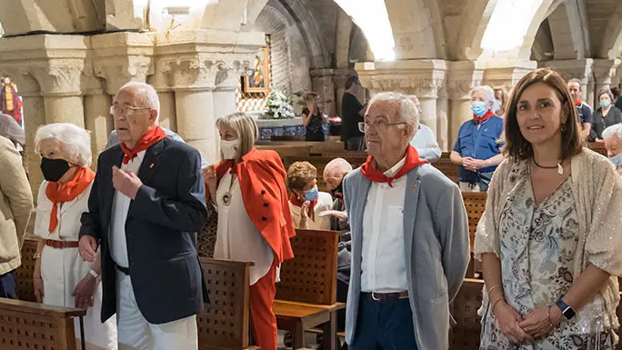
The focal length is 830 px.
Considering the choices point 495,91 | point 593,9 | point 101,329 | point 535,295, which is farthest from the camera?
point 593,9

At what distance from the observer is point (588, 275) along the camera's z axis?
2.36 m

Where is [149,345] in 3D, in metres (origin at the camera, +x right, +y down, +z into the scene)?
(-0.68, 0.72, 3.55)

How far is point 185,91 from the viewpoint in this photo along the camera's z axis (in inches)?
222

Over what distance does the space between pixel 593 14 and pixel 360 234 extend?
1354 cm

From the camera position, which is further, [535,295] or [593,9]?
[593,9]

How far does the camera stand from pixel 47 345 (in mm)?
3240

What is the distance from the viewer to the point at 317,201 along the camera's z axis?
5.38m

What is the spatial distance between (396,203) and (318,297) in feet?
7.16

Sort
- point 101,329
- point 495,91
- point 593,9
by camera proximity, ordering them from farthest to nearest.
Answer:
point 593,9, point 495,91, point 101,329

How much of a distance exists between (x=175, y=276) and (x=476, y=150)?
4101 millimetres

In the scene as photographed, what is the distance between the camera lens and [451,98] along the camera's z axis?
10.2 m

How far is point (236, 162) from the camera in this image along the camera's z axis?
4.25 metres

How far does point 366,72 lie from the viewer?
32.7ft

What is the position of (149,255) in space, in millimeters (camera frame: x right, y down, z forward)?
(-620, 314, 3263)

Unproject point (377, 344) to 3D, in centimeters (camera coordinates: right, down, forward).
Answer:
(23, 58, 284)

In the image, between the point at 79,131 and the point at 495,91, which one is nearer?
the point at 79,131

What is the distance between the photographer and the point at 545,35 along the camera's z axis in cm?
1622

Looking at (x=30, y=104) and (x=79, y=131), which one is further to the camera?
(x=30, y=104)

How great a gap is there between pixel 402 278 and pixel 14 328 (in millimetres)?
1594

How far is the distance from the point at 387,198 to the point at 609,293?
79cm

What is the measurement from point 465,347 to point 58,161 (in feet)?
6.55

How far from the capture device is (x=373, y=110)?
2.84 metres
